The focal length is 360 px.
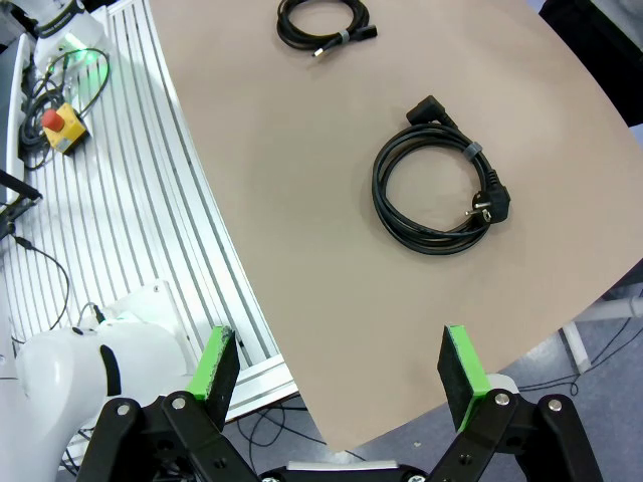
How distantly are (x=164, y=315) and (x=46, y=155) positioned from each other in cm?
49.4

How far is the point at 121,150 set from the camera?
606 mm

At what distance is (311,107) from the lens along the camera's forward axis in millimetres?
427

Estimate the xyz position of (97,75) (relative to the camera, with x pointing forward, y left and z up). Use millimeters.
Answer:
(660, 518, 402)

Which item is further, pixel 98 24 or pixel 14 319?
pixel 98 24

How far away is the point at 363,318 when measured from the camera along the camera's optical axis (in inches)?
14.60

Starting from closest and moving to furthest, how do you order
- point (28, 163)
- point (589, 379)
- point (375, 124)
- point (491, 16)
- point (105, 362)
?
point (105, 362) < point (375, 124) < point (491, 16) < point (28, 163) < point (589, 379)

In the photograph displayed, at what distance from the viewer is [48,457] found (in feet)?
0.724

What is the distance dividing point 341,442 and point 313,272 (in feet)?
0.605

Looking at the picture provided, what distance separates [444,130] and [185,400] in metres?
0.388

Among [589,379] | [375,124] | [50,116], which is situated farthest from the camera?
[589,379]

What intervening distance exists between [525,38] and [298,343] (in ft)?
1.808

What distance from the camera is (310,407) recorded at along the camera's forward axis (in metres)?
0.355

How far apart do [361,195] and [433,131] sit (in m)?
0.113

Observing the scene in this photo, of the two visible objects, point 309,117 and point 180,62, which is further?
point 180,62

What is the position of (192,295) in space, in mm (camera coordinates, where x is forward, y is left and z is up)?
(537, 200, -71)

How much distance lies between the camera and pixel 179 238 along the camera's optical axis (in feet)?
1.831

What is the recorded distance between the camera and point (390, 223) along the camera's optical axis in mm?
373

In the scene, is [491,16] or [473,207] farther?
[491,16]

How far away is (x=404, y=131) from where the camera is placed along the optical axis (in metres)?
0.391

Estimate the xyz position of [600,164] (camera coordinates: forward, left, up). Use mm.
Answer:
(386, -383, 117)

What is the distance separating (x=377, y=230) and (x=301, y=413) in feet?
3.108

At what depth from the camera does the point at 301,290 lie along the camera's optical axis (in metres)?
0.381
